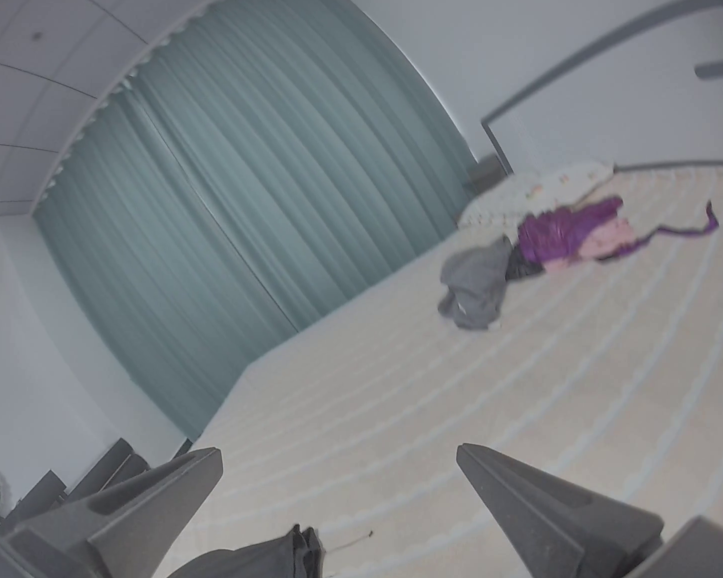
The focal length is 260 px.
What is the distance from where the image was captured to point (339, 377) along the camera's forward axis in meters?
0.682

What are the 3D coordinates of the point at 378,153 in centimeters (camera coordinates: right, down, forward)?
(11.9, -87.9, 161.1)

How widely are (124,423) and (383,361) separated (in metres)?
2.328

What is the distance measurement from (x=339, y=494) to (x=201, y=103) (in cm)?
222.3

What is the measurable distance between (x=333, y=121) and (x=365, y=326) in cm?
137.1

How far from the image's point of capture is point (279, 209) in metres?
1.617

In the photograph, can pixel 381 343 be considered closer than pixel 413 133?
Yes

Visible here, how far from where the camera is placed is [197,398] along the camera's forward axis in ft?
6.055

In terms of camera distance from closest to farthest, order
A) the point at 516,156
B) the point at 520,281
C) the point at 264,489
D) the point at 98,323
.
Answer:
1. the point at 264,489
2. the point at 520,281
3. the point at 516,156
4. the point at 98,323

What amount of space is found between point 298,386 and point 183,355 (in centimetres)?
161.0

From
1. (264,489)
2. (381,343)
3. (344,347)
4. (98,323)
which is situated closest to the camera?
(264,489)

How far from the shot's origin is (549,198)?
748 mm

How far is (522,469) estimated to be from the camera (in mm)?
60

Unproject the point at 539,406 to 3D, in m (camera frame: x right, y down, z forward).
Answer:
(0.238, 0.145, 0.286)

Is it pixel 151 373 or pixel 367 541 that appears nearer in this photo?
pixel 367 541

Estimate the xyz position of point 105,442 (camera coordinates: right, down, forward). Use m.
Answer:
(-2.187, 1.255, 1.328)

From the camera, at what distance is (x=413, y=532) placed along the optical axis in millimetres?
218

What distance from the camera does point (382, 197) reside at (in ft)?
5.484

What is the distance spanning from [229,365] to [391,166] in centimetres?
185.4

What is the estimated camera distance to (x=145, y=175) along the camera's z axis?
4.788 ft

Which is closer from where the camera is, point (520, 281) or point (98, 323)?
point (520, 281)

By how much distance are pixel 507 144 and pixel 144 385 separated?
128.45 inches

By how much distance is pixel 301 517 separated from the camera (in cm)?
30.3
